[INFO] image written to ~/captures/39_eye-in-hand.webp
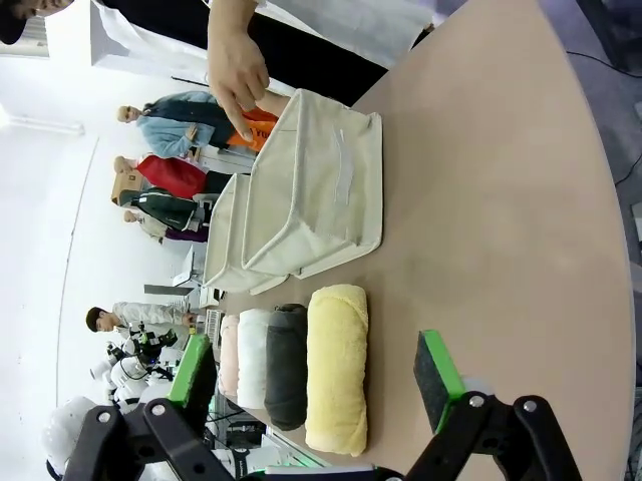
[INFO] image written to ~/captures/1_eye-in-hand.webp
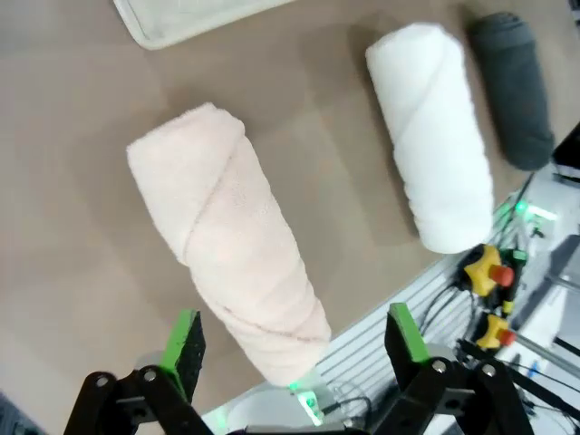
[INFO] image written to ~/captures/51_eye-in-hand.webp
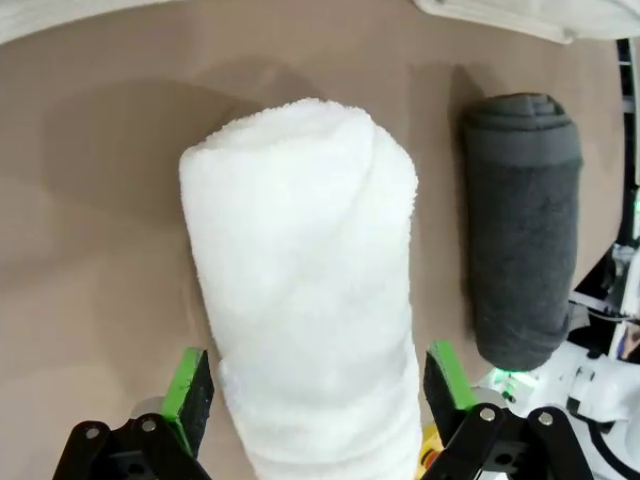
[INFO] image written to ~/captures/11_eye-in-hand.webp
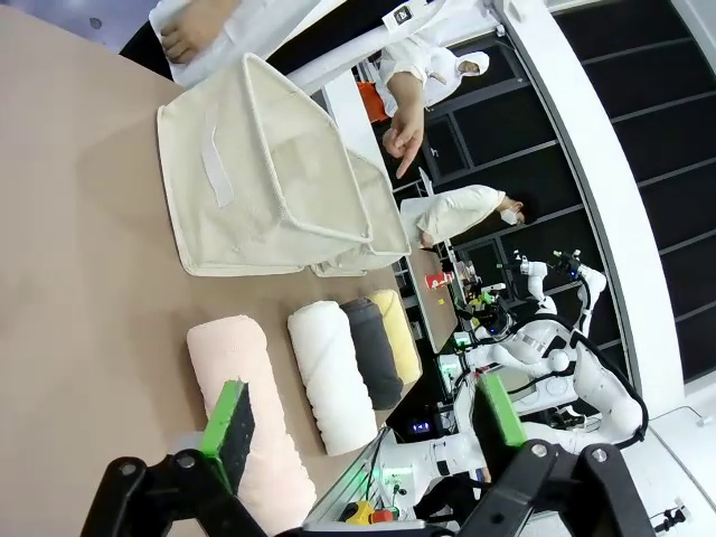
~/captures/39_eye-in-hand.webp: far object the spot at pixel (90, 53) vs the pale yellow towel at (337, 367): spot at pixel (90, 53)
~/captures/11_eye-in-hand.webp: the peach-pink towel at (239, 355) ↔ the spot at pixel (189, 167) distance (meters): 0.21
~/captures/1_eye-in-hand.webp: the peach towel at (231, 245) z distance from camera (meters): 0.19
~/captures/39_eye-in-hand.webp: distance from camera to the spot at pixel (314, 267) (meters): 0.62
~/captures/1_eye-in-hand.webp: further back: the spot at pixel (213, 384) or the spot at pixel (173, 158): spot at pixel (213, 384)
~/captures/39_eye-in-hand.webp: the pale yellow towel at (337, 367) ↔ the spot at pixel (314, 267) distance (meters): 0.23
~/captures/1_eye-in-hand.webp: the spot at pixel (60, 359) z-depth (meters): 0.22
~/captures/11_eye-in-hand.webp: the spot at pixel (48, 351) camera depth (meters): 0.23
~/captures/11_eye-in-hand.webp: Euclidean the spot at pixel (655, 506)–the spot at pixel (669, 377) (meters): 1.84
